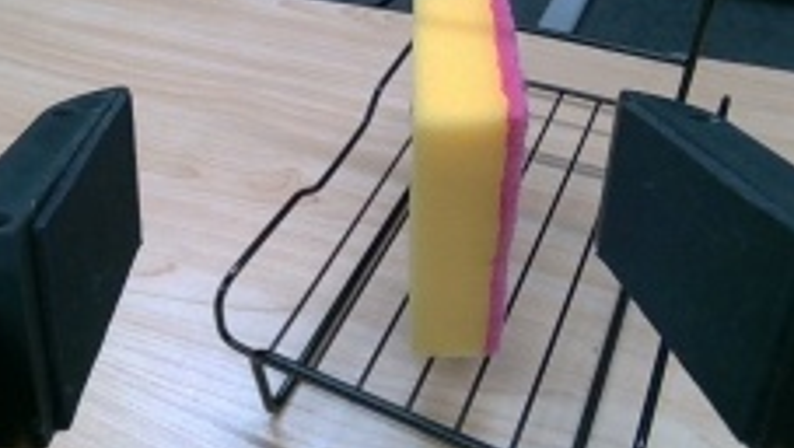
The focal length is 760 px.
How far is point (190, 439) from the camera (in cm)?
28.8
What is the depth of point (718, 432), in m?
0.27
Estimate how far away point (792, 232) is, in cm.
6.7
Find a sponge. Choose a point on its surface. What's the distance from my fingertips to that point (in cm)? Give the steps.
Where the fingertips would meet: pixel (366, 159), depth: about 11.2 cm
Sponge: pixel (470, 106), depth: about 19.9 cm
Forward = object depth - fingertip depth = 19.9 - 11.2 = 8.7 cm
Right of the fingertips: about 3.4 cm
Down from the fingertips: about -0.9 cm
Total distance = sqrt(forward^2 + right^2 + down^2) = sqrt(8.7^2 + 3.4^2 + (-0.9)^2) = 9.4 cm
